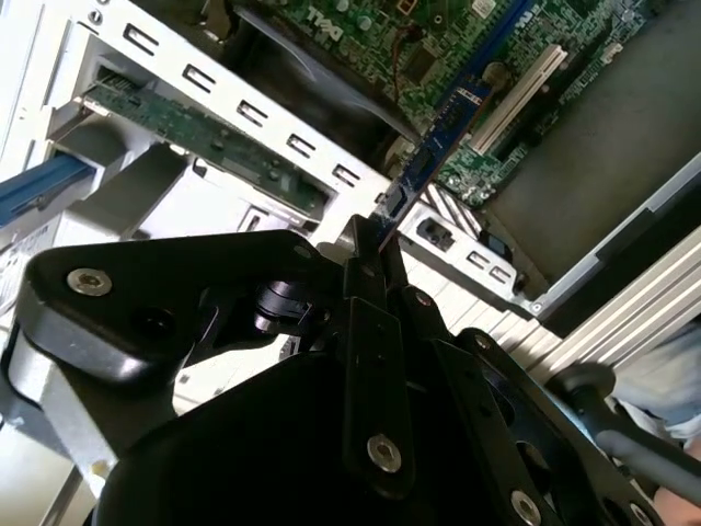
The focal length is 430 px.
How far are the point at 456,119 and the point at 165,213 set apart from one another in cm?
28.8

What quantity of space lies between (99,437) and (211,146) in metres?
0.24

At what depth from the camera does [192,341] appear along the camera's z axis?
0.236ft

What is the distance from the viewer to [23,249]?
27.5 cm

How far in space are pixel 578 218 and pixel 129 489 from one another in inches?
10.99

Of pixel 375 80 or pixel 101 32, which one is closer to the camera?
pixel 101 32

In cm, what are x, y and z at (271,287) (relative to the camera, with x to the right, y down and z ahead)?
(-1.8, 0.6, 10.2)

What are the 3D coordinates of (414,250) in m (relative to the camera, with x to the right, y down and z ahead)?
(0.035, -0.006, 0.236)

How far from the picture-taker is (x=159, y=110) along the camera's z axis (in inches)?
10.74

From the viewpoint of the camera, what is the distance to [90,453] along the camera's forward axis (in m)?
0.06

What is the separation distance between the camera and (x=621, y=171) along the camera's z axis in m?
0.26

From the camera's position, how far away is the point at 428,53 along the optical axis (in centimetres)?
30.0

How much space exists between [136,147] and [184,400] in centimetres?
28.7

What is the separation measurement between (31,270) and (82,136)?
0.30m

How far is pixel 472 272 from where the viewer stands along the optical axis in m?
0.21

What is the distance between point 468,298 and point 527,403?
331 millimetres

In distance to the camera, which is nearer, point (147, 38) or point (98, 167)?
point (147, 38)

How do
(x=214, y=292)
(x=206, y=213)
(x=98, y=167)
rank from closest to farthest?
(x=214, y=292) < (x=98, y=167) < (x=206, y=213)

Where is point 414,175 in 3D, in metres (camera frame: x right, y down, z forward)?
(0.023, -0.030, 0.151)

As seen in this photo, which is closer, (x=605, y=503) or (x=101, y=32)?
(x=605, y=503)

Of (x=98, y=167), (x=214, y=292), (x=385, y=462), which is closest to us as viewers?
(x=385, y=462)

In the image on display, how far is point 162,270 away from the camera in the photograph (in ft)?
0.27

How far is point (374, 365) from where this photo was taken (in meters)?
0.08
